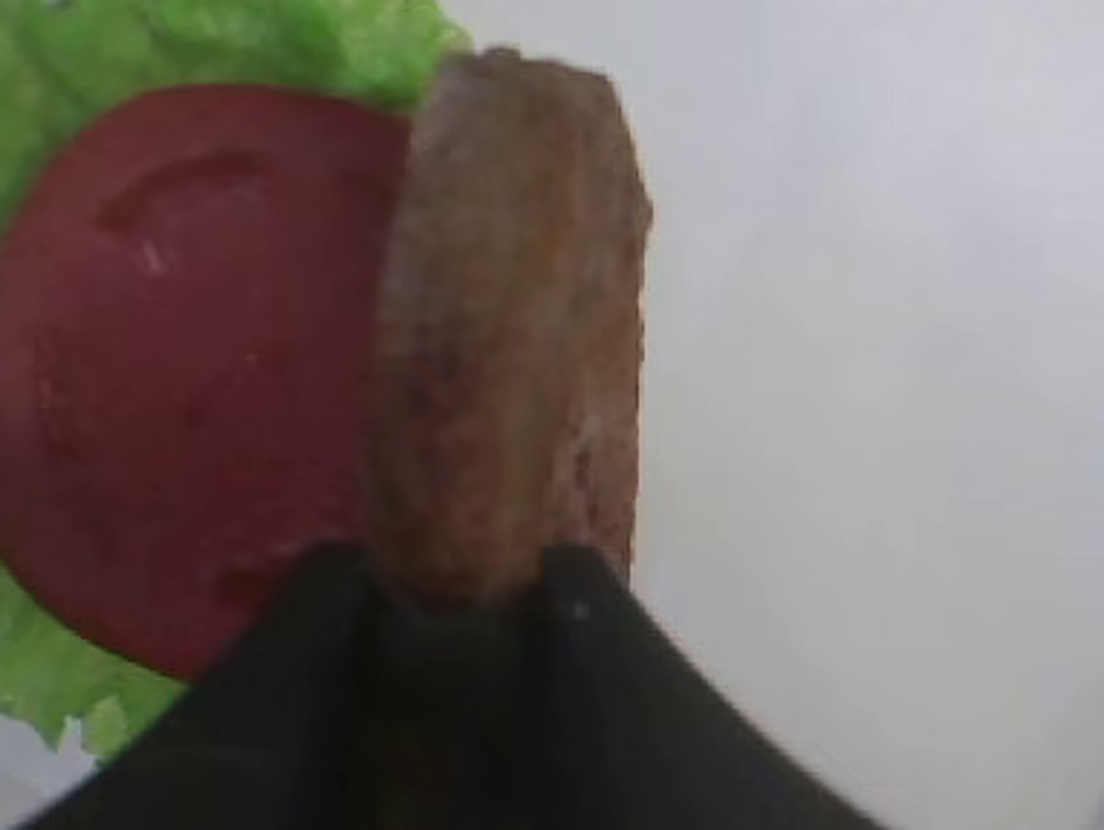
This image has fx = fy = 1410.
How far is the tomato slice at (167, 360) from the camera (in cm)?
19.4
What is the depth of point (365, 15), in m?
0.19
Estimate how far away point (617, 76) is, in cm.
21.5
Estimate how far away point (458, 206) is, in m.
0.11
